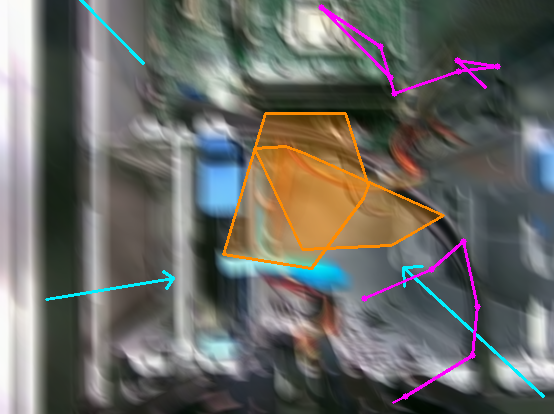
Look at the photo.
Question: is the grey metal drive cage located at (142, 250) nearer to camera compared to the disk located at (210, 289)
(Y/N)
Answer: N

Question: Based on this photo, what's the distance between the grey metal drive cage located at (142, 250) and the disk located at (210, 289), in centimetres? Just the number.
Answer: 13.7

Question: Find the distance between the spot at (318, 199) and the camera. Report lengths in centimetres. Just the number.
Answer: 34.0

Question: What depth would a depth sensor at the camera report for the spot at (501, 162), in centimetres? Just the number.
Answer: 20.4

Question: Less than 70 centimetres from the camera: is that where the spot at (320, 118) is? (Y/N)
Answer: Y

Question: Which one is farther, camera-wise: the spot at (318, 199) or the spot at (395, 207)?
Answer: spot at (318, 199)

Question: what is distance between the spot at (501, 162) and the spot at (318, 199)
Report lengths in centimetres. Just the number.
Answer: 16.6

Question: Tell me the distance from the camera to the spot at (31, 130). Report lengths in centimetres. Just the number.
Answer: 32.8

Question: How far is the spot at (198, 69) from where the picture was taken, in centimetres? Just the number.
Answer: 31.9

